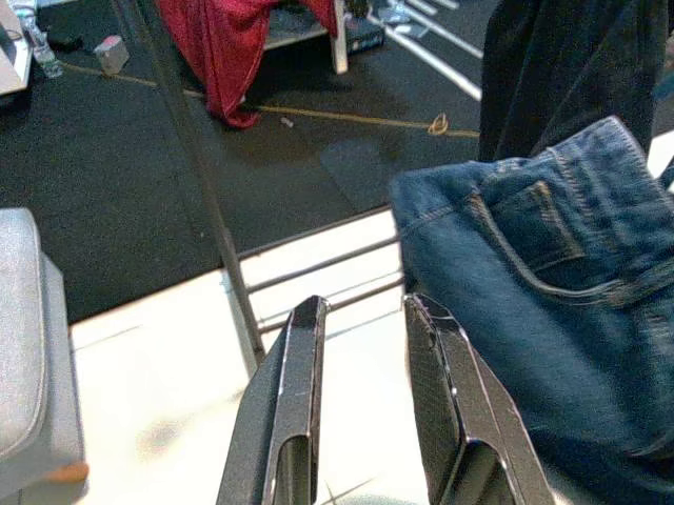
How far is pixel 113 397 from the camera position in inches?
36.14

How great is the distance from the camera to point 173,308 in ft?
3.470

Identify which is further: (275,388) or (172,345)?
(172,345)

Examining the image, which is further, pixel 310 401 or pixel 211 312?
pixel 211 312

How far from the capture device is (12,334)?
2.114 feet

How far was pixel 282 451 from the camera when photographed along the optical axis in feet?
0.220

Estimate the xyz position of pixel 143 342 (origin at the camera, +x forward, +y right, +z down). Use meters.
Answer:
(1.000, -0.462, 0.212)

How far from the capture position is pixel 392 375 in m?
0.902

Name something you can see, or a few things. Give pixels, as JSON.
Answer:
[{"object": "jeans", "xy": [547, 306]}]

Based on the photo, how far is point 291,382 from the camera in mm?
74

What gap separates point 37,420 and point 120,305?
0.508 m

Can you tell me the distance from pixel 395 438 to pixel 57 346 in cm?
65.2

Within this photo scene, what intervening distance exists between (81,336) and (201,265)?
0.324m

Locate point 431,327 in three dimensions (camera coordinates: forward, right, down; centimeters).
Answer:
(9.0, 1.9, 1.6)

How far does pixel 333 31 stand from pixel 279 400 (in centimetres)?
160.3

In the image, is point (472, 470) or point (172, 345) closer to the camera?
point (472, 470)

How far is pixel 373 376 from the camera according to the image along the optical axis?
0.901 m

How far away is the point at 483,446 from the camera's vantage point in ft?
0.218
